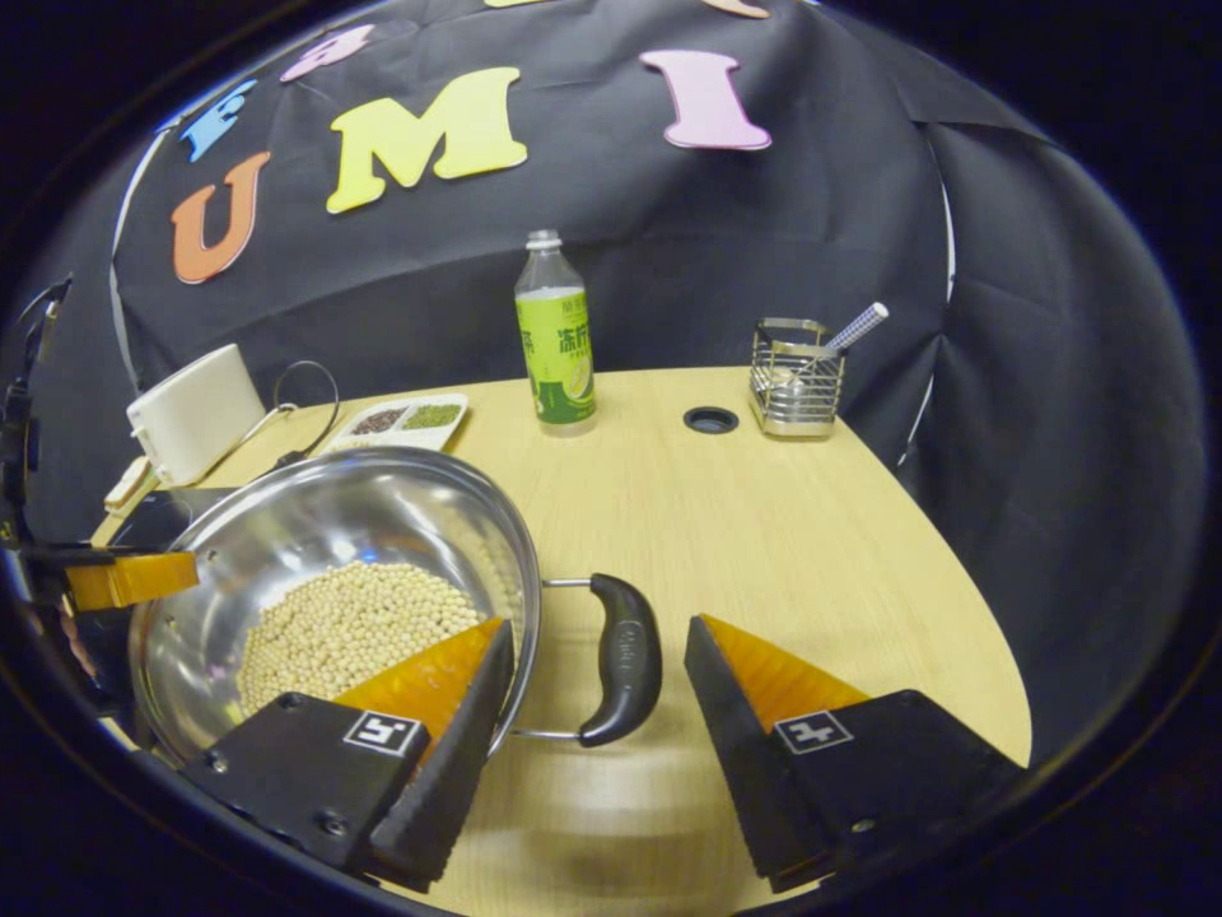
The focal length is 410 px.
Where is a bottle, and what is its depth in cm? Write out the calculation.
Position in the image: (556, 338)
Edges: (519, 331), (589, 323)
Apparent size = √((589 - 519)² + (331 - 323)²) = 70 px
True size ≈ 6.1 cm
Distance from the camera = focal length · true size / apparent size = 410 · 6.1 / 70 = 35.7 cm
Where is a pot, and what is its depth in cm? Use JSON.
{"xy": [350, 535], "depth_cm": 24.2}
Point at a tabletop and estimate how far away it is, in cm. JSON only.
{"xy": [796, 535], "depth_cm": 24.6}
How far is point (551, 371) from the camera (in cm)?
35.4
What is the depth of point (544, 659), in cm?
19.2
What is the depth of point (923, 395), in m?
0.619
